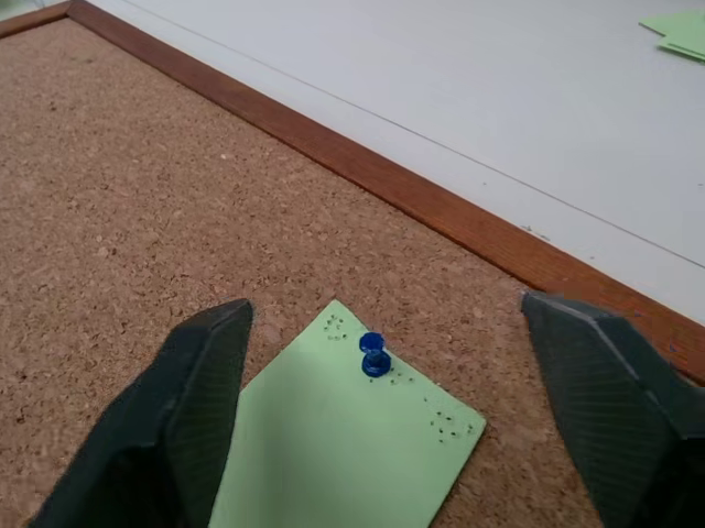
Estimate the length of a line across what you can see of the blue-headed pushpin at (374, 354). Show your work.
True span ≈ 1.1 cm
Opposite edges: (372, 333), (377, 376)
Span in the image = √((377 - 372)² + (376 - 333)²) = 43 px
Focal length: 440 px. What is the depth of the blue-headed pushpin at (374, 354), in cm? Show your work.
Distance from the camera = focal length × true span / span in the image = 440 × 1.1 / 43 = 11.3 cm
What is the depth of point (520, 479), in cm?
9.5
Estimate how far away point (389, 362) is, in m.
0.111
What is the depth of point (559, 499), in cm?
9.2
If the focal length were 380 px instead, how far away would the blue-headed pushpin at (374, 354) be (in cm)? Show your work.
Distance from the camera = focal length × true span / span in the image = 380 × 1.1 / 43 = 9.7 cm
